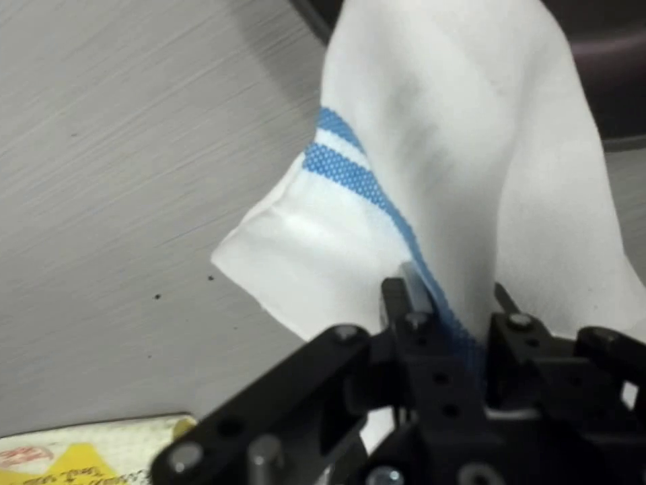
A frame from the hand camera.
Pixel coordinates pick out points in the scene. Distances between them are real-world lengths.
pixel 492,213 to pixel 136,106 straight line	25.0 cm
pixel 210,293 depth value	40.0 cm
camera depth of pixel 492,213	14.0 cm
depth of pixel 622,83	22.2 cm
